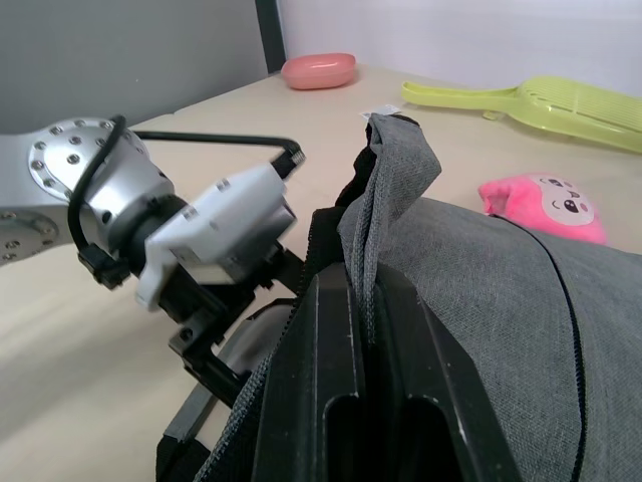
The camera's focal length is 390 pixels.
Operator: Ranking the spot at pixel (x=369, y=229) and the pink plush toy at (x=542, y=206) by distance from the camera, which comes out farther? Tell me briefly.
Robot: It's the pink plush toy at (x=542, y=206).
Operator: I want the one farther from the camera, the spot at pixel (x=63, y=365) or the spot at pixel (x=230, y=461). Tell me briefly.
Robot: The spot at pixel (x=63, y=365) is deeper.
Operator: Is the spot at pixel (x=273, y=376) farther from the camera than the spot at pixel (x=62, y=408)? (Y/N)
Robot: N
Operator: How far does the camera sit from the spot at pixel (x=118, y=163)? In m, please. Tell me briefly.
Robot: The camera is 0.203 m from the spot at pixel (x=118, y=163).
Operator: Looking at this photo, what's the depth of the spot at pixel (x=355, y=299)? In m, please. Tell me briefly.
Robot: 0.073 m, roughly.
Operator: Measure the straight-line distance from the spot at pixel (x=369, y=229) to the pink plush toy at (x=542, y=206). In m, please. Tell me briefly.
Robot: The distance is about 0.278 m.
